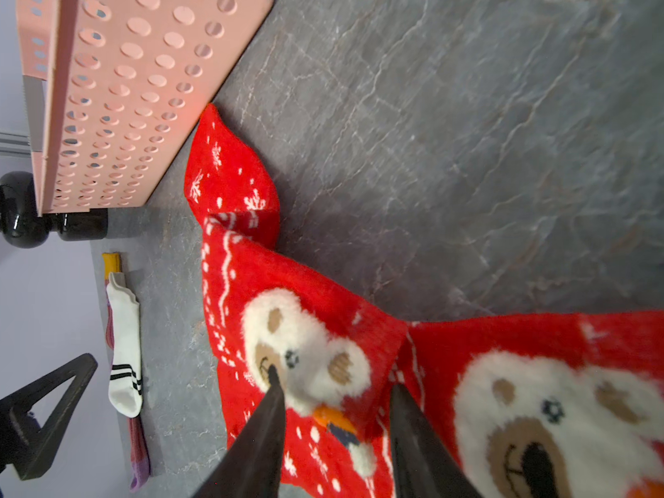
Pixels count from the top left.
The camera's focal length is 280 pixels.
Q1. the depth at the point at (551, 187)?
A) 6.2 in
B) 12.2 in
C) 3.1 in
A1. C) 3.1 in

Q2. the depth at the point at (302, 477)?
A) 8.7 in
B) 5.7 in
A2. B) 5.7 in

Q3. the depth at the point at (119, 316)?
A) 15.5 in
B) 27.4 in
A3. A) 15.5 in

